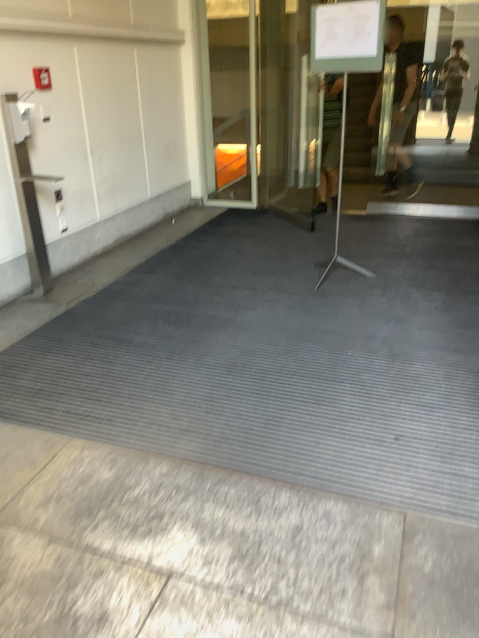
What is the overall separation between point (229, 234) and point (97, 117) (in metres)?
1.52

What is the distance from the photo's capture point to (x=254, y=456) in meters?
2.14

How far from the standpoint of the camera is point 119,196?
15.9ft

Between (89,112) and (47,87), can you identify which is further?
(89,112)

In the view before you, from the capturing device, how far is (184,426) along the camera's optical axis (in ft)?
7.68

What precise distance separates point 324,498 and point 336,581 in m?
0.34

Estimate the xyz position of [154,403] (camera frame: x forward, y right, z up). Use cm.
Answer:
(251, -40, -44)

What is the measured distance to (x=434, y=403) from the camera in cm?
244

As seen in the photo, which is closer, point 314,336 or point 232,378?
point 232,378

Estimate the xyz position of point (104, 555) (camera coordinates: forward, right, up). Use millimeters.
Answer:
(1723, -435, -795)

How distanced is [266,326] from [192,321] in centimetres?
48

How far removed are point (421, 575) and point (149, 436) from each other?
1.18 meters

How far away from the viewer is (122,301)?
3.64m

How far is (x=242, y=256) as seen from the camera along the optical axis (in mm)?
4406

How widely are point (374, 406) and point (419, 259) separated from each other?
2.14m

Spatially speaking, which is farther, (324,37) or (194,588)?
(324,37)

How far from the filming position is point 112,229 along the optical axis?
15.6 ft

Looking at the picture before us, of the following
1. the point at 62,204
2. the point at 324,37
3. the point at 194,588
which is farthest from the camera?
the point at 62,204

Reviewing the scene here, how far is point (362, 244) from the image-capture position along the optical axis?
460cm

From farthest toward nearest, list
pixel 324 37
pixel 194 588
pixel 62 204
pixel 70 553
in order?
pixel 62 204 > pixel 324 37 > pixel 70 553 > pixel 194 588

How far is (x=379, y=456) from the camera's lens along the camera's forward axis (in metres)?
2.13

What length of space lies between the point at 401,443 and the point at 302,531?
2.13 feet

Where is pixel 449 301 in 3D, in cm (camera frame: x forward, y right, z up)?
(346, 138, 7)
